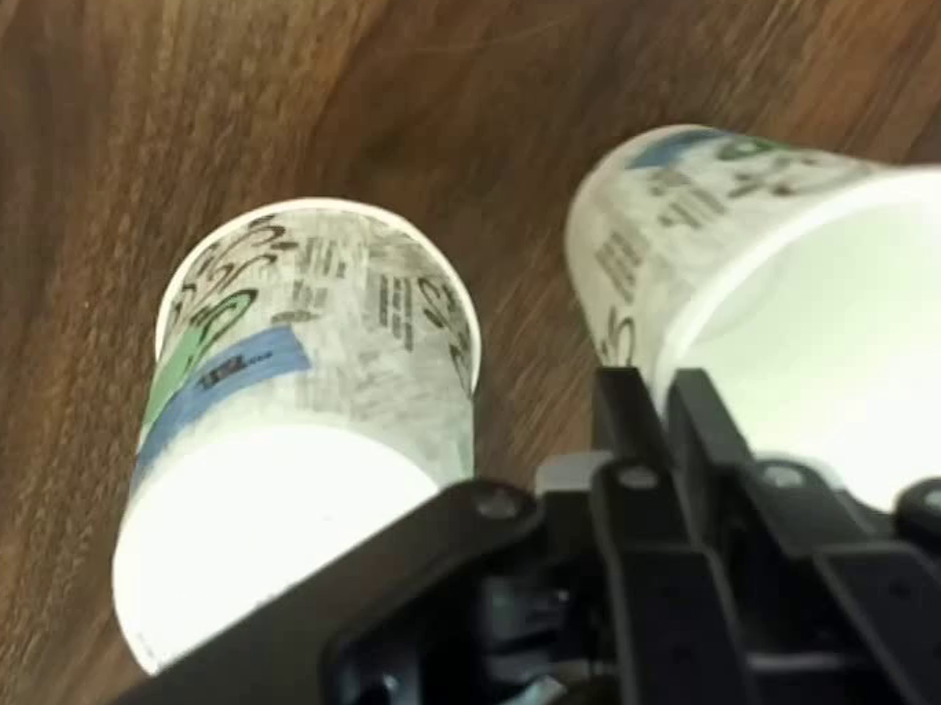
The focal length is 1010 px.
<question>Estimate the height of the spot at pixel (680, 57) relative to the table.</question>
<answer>0.0 inches</answer>
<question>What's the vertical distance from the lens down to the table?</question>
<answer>10.5 inches</answer>
